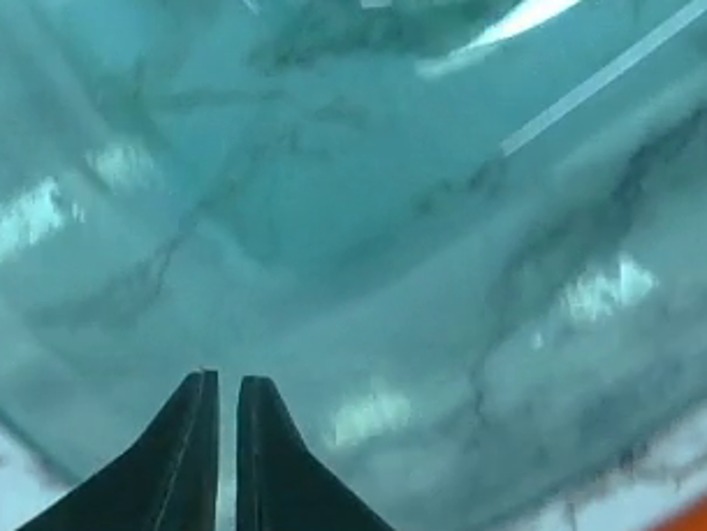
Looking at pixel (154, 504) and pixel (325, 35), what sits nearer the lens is pixel (154, 504).
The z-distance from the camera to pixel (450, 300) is 254 mm.
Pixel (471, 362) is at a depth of 259 mm.
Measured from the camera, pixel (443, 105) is 242 mm away.
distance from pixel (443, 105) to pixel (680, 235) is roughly 76 mm
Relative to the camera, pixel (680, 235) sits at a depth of 258 mm.
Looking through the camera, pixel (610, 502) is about 274 mm away.
